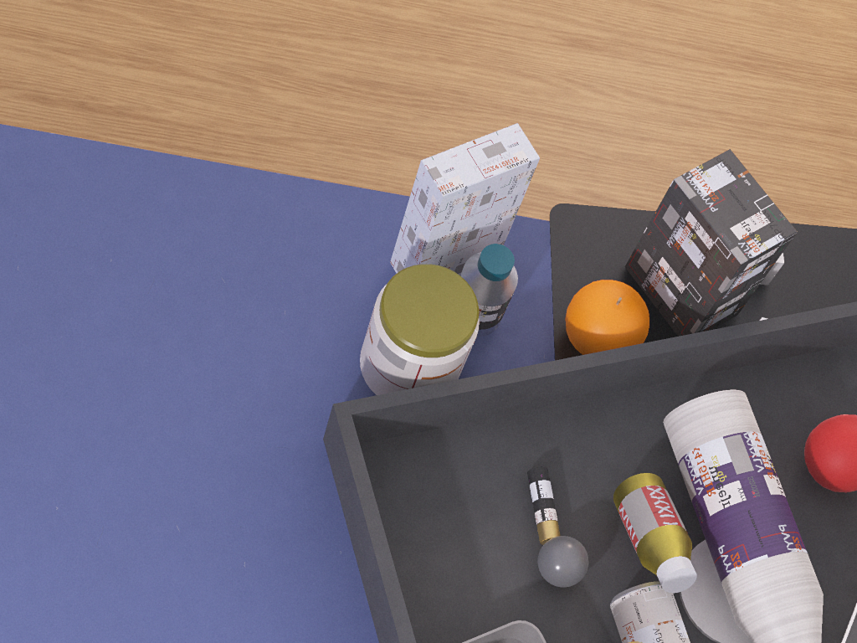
Measured in 3D, the distance from the box at (709,245) to the jar at (419,330) is 0.3 metres.
Relative to the camera, the battery at (543,504) sits at a depth of 1.5 metres.
The camera's distance to the box at (709,245) comes out to 1.5 metres.
Between the spot at (410,171) and the bottle at (656,531), the distance is 1.1 metres.
The bottle at (656,531) sits 1.4 metres from the camera.
Between the spot at (597,126) and the spot at (393,609), the one that lies farther from the camera is the spot at (597,126).
The jar at (419,330) sits 1.4 metres from the camera.
